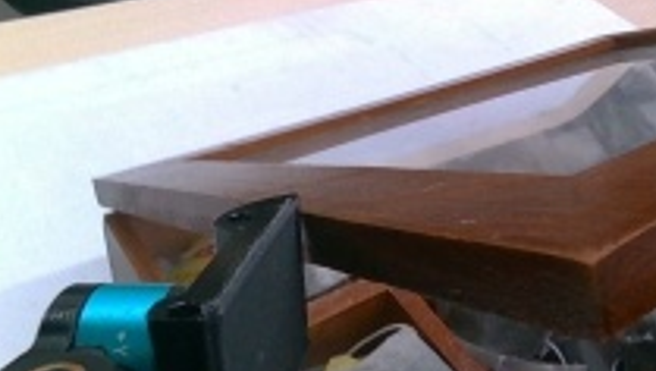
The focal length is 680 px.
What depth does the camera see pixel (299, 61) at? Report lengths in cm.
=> 39.5
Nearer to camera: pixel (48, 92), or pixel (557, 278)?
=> pixel (557, 278)
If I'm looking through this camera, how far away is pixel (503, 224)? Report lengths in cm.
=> 7.3
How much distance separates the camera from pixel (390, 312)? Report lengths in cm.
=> 20.9
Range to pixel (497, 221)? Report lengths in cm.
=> 7.5
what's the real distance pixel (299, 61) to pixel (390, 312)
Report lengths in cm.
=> 21.8
